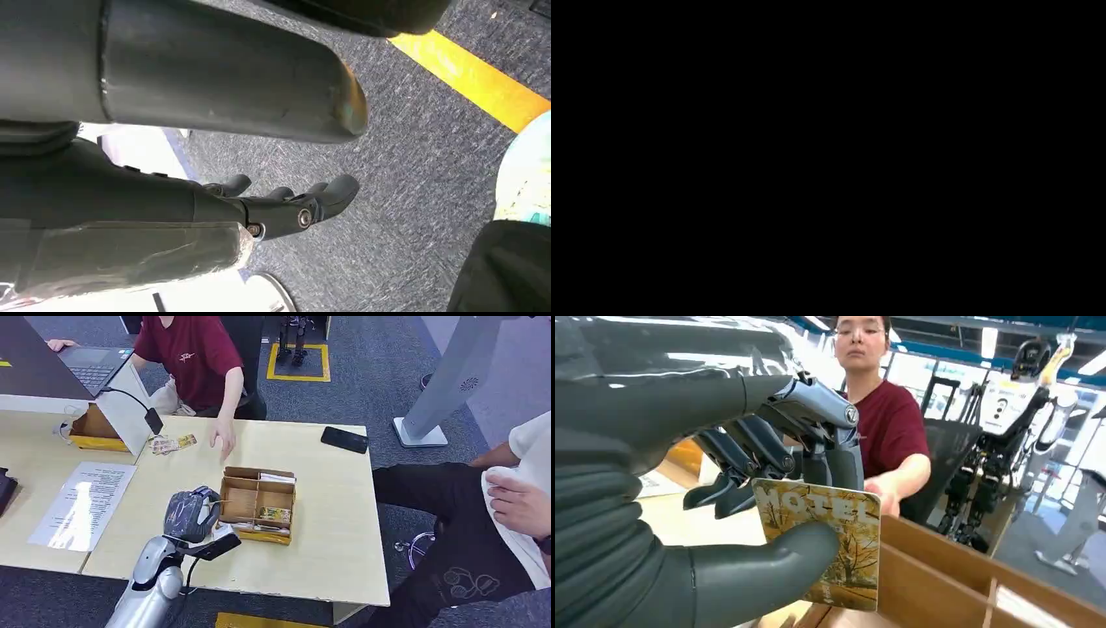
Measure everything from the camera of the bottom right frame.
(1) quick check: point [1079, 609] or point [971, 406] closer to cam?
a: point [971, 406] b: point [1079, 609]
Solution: b
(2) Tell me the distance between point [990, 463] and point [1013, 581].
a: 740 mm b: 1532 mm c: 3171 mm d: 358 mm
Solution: b
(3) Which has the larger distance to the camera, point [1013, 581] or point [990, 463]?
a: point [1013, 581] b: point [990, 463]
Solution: b
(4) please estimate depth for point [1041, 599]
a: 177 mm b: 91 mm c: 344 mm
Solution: a
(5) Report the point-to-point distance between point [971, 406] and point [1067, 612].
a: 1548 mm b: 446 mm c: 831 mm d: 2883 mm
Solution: a
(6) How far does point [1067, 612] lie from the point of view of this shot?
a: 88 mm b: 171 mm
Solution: b
